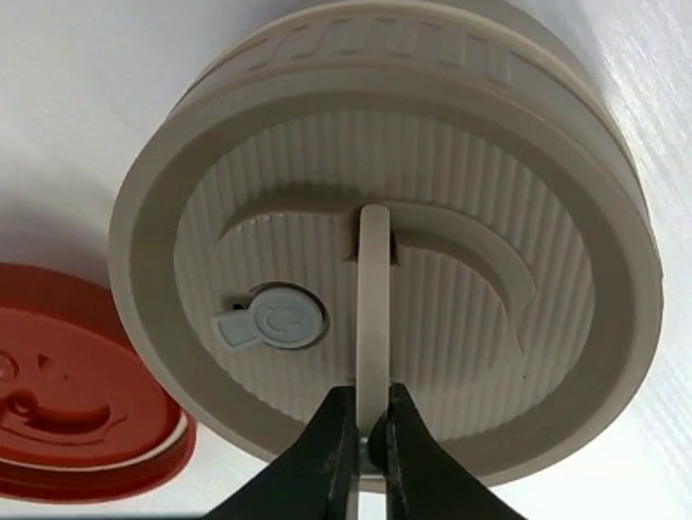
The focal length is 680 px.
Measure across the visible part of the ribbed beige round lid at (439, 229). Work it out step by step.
Physical size ≈ 10.2 cm
Endpoints: (118, 195), (656, 253)
Size in the image = √((656 − 118)² + (253 − 195)²) = 541 px
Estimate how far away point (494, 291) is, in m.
0.14
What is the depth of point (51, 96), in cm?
19.5
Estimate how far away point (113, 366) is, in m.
0.23
